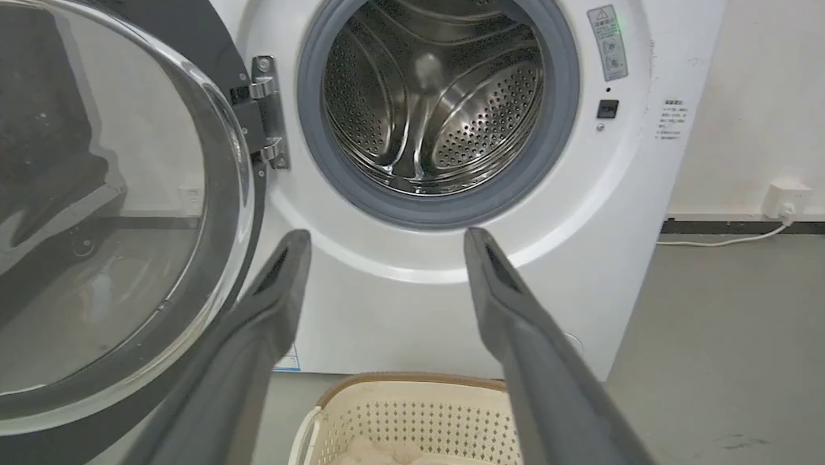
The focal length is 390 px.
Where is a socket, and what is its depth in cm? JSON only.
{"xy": [788, 192], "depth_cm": 96.8}
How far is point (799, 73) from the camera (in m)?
0.869
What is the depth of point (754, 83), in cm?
89.0
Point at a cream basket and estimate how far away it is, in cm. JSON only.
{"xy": [444, 412], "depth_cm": 53.3}
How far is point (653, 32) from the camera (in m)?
0.399
